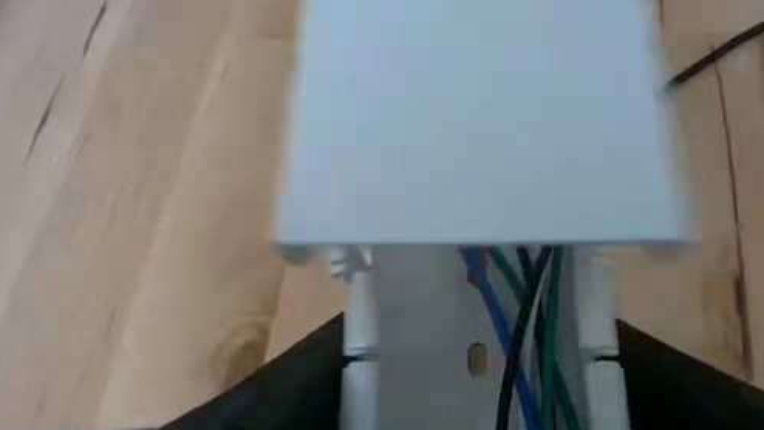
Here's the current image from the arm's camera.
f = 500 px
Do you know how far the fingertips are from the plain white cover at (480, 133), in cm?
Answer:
~4.6 centimetres
